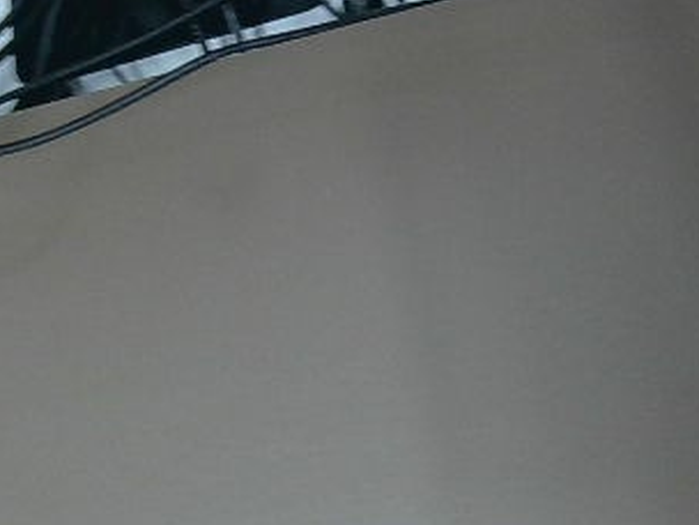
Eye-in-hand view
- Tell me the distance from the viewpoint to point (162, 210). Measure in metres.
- It's about 0.437 m away.
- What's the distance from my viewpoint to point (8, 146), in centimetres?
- Point (8, 146) sits about 45.1 cm away.
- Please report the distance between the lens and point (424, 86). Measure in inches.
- 17.0 in.
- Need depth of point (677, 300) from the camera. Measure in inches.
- Depth: 15.6 in.
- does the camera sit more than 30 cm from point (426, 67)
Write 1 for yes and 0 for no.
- 1
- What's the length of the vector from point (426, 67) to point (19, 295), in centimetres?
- Roughly 19.3 cm.
